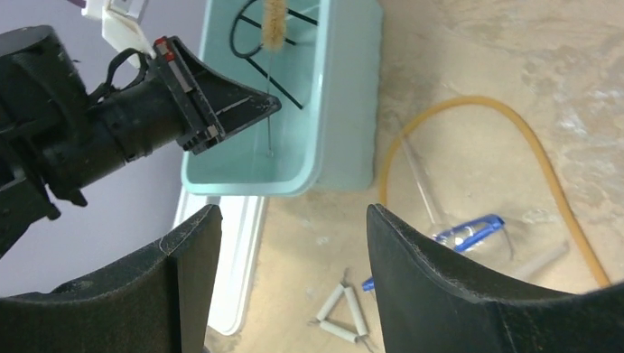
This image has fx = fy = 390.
Q1. i need the depth for the point at 35,209
[A] 10.2 inches
[B] 6.4 inches
A1. A

Q2. How far is the point at 63,93 to the point at 293,245?
[A] 27.5 inches
[B] 13.7 inches
A2. B

Q3. What is the depth value of the point at 154,55?
[A] 24.6 inches
[B] 12.2 inches
A3. B

